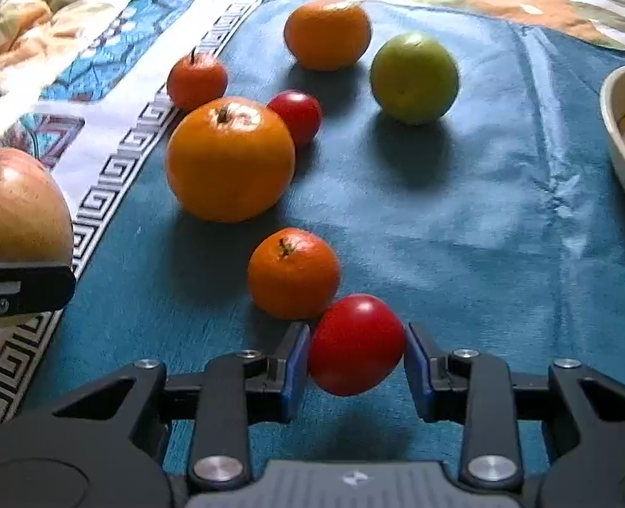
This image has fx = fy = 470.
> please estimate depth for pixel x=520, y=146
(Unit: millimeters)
approx. 250 mm
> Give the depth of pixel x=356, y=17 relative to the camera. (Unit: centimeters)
approx. 27.1 cm
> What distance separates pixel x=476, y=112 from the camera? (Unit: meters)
approx. 0.269 m
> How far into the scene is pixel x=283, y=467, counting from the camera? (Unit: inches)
approx. 2.4 in
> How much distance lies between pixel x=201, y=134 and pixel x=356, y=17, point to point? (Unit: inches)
approx. 5.8 in
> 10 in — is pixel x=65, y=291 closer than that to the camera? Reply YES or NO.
YES
